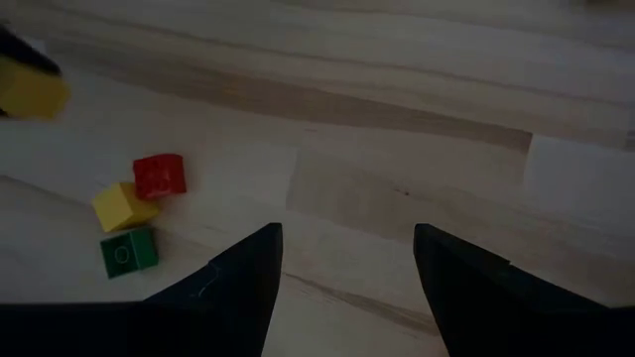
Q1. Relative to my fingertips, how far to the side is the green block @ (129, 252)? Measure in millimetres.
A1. 161 millimetres to the left.

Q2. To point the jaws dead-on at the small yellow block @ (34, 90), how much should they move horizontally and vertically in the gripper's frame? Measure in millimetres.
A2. 195 millimetres to the left and 37 millimetres up.

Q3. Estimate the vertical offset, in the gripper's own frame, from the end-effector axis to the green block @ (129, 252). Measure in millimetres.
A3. 85 millimetres down.

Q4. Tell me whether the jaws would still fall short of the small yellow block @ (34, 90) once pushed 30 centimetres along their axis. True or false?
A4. False.

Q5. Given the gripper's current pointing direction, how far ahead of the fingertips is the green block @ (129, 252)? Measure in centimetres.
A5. 11.8 centimetres.

